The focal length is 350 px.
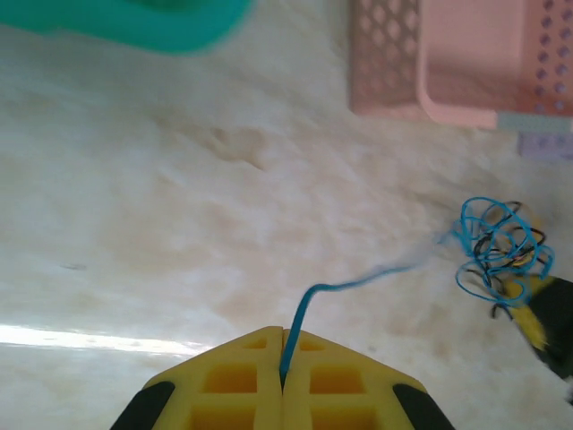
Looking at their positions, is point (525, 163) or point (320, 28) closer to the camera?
point (320, 28)

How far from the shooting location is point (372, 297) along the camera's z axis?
302mm

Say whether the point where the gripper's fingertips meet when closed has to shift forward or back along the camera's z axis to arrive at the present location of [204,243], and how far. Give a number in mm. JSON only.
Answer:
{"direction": "forward", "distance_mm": 146}

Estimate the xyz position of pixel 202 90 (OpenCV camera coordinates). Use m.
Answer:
(-0.050, -0.082, 0.227)

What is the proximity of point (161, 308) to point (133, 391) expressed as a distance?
5.9 cm

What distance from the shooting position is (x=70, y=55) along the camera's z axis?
19.6 cm

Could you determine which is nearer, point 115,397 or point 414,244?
point 115,397

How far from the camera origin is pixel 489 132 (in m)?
0.335

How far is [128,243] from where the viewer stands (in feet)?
0.722

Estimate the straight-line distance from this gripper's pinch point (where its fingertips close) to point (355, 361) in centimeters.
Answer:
2.6

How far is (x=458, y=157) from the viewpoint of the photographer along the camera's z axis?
323 millimetres

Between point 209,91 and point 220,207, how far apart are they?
76 mm

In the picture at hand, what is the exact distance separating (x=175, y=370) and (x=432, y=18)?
32.8cm

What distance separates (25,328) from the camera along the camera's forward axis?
20.3 cm

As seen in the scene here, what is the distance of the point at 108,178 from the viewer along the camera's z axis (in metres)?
0.211

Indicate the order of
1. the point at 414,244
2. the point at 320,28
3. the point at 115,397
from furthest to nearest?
the point at 414,244 → the point at 320,28 → the point at 115,397

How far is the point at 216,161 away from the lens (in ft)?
0.774

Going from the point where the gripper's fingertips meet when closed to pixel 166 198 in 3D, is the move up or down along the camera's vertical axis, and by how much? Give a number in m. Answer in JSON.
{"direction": "up", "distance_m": 0.047}

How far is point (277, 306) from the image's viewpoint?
26.7 centimetres

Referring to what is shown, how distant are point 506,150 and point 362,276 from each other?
0.202m

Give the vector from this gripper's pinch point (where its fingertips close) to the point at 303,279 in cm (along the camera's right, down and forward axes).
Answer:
(1.7, 1.3, 18.0)

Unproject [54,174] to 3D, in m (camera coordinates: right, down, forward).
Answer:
(-0.130, -0.025, 0.200)

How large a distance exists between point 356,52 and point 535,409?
0.468 metres

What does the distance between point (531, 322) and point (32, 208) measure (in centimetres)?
37.9

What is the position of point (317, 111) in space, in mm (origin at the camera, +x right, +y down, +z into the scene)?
(27, -79, 261)

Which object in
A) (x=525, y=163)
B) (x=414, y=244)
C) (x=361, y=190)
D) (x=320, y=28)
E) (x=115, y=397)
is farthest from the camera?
(x=525, y=163)
